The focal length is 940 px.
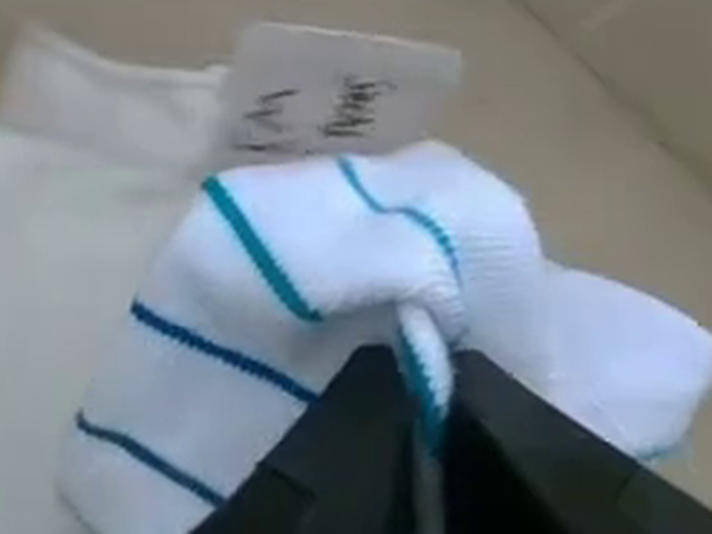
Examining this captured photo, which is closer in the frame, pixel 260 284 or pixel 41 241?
pixel 260 284

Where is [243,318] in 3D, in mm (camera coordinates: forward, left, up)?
(108, 13, -6)

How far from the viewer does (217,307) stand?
0.109 meters

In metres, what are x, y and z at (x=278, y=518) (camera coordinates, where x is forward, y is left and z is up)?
(0.067, 0.006, -0.018)

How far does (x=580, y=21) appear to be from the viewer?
0.908ft

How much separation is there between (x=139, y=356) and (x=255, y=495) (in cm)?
4.8

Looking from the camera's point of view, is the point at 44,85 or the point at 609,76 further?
the point at 609,76

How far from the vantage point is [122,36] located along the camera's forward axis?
0.835 ft

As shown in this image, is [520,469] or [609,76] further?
[609,76]

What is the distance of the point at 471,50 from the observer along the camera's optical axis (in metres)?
0.281

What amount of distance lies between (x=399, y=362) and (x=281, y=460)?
2.8 centimetres

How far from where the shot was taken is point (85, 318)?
20.6cm

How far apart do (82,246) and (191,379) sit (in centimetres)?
10.6

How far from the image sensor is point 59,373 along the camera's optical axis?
0.202 m

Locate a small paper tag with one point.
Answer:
[330, 90]

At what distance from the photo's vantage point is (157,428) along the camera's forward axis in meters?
0.115

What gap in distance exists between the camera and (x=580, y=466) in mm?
76

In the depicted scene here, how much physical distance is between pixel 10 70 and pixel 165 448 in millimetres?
156
